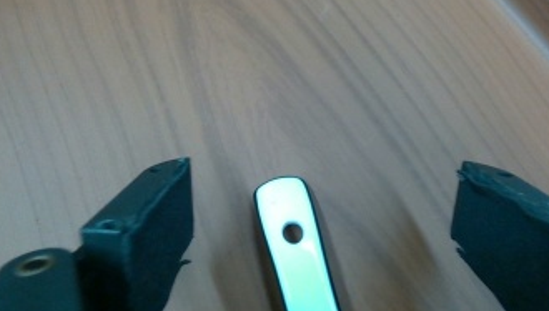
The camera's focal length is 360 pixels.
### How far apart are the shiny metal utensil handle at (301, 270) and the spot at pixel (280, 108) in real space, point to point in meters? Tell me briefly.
About 0.058 meters, straight-line.

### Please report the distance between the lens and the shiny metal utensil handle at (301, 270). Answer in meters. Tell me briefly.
About 0.102 meters.

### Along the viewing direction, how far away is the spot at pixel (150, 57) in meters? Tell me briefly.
Close to 0.141 meters.

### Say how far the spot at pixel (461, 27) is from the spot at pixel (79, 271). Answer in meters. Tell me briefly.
About 0.152 meters, straight-line.

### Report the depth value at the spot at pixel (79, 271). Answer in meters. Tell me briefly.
Maybe 0.062 meters.

